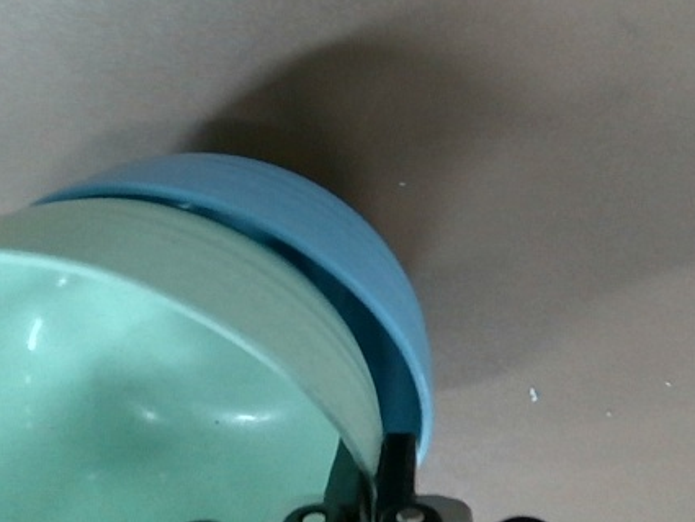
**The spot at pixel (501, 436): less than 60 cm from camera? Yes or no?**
Yes.

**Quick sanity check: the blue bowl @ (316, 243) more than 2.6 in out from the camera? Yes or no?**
Yes.

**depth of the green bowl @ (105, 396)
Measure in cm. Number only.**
19

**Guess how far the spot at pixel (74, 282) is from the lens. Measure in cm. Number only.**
17

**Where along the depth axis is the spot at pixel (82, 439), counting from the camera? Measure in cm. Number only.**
19

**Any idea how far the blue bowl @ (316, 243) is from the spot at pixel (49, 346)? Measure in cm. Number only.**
9

